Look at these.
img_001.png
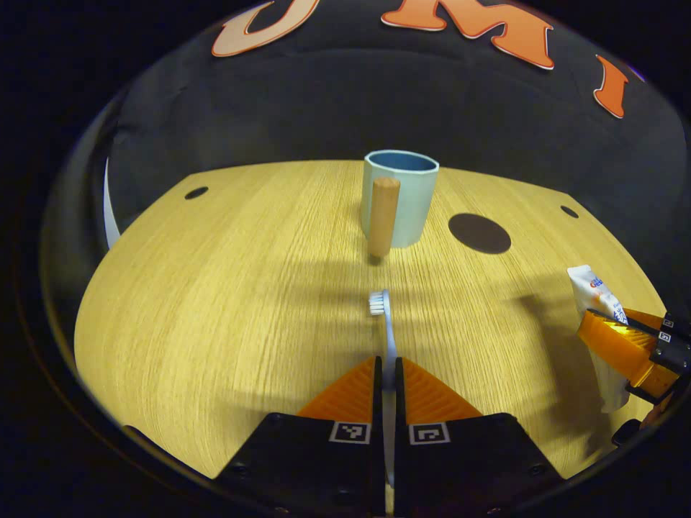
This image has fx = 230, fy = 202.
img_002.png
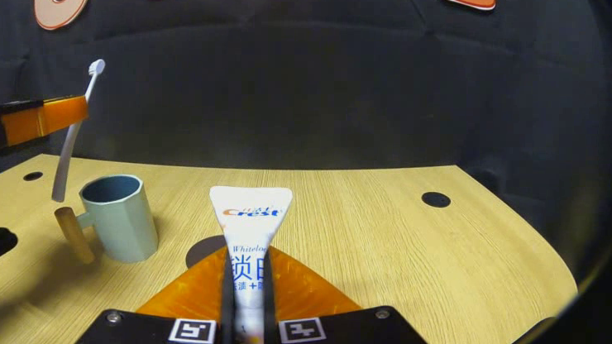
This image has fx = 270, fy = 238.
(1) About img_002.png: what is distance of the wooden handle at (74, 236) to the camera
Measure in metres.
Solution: 0.177
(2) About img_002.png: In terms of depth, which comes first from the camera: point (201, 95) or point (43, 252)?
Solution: point (43, 252)
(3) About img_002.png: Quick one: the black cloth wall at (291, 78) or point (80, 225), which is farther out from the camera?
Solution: black cloth wall at (291, 78)
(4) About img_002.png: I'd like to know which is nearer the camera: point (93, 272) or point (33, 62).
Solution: point (93, 272)
